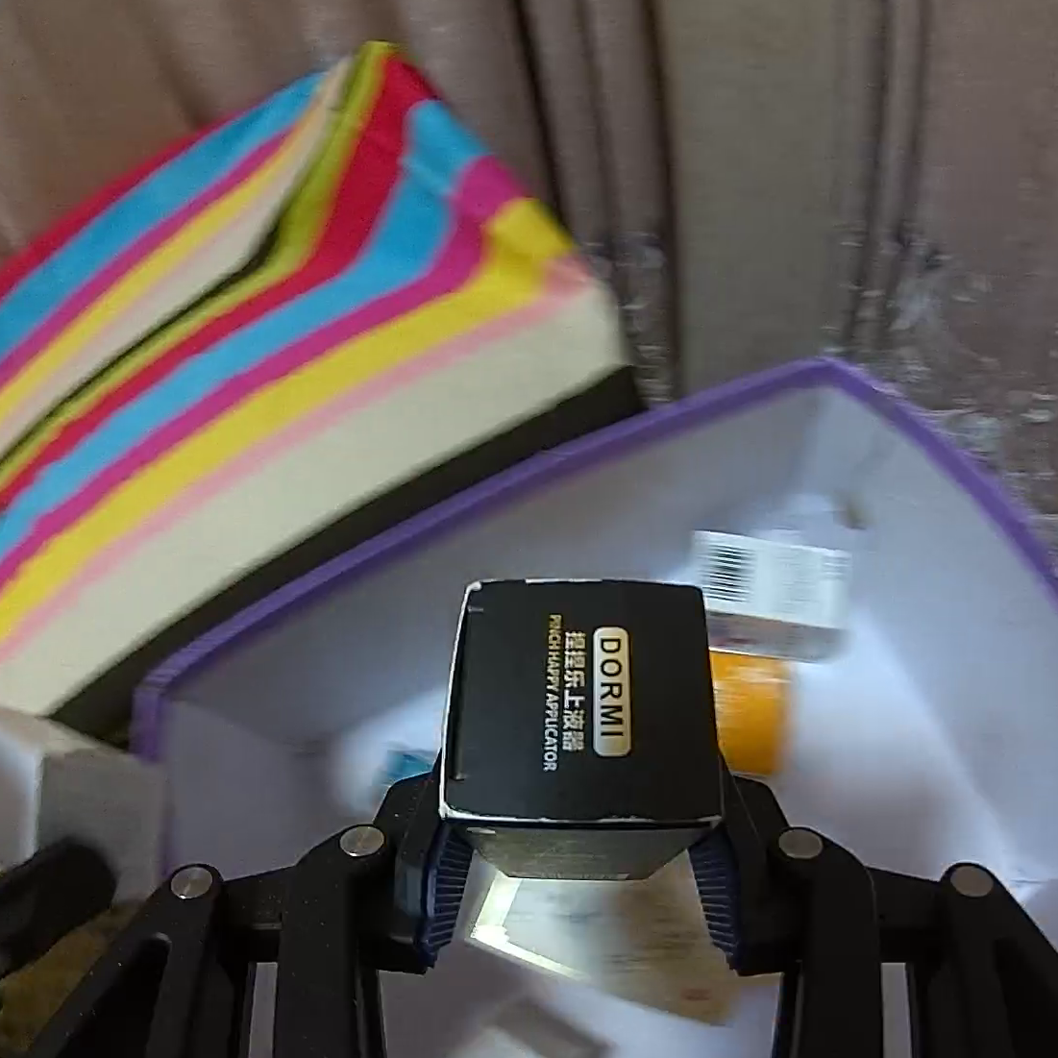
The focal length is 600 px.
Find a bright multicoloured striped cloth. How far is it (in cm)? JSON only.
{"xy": [141, 423], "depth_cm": 30.9}
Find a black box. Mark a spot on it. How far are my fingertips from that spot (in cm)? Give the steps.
Where the fingertips would meet: at (580, 739), depth ~ 12.9 cm
Black box: at (578, 731), depth ~ 7.8 cm
Forward = object depth - fingertip depth = 7.8 - 12.9 = -5.1 cm
Right of the fingertips ~ -0.1 cm
Down from the fingertips ~ -1.6 cm
Total distance = sqrt(forward**2 + right**2 + down**2) = sqrt((-5.1)**2 + (-0.1)**2 + (-1.6)**2) = 5.3 cm
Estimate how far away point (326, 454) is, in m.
0.249
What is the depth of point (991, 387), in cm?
65.6
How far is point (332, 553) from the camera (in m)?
0.219
